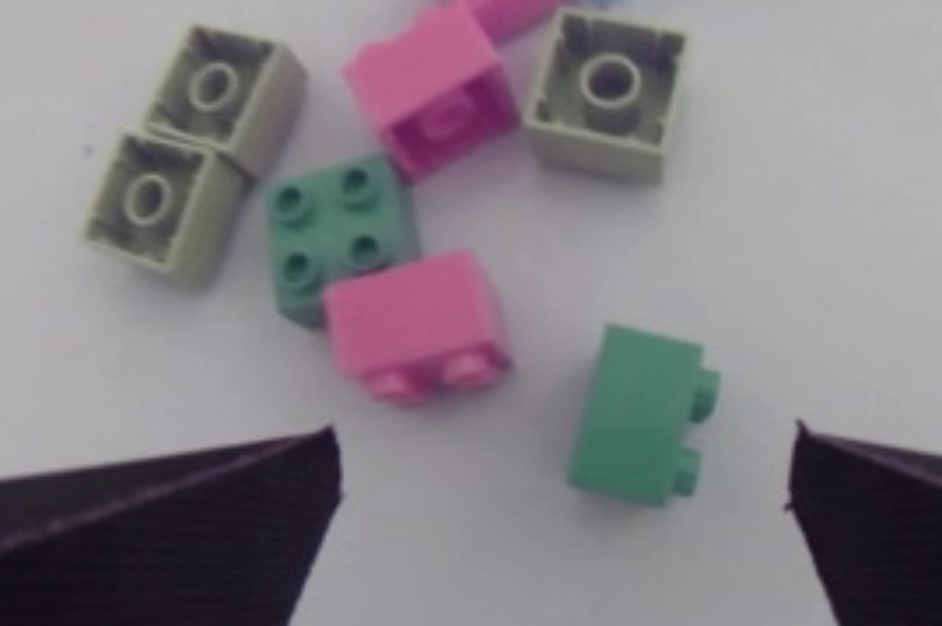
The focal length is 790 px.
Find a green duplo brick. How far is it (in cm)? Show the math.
Location: (642, 414)
Edges: (626, 499), (665, 336)
Apparent size = √((665 − 626)² + (499 − 336)²) = 168 px
Actual size ≈ 3.1 cm
Distance from the camera = focal length × actual size ÷ apparent size = 790 × 3.1 ÷ 168 = 14.6 cm
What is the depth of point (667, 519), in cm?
16.6
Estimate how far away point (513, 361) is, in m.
0.179
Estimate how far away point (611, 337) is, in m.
0.147
